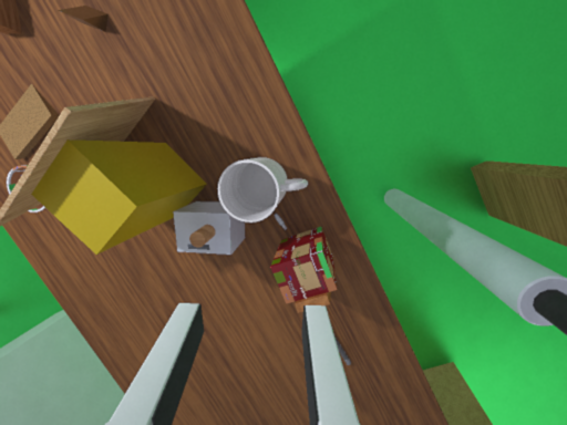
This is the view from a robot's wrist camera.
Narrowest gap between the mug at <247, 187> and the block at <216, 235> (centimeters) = 0.8
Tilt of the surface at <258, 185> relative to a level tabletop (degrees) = 0
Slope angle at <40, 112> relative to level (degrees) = 13
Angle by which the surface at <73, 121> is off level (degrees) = 73
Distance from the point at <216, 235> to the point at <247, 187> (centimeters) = 10.2
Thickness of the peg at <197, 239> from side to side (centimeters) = 2.3
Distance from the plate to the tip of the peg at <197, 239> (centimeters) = 3.8
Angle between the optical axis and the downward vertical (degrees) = 16
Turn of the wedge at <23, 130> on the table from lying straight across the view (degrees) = 38
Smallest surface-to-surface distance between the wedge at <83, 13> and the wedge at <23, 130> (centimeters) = 14.8
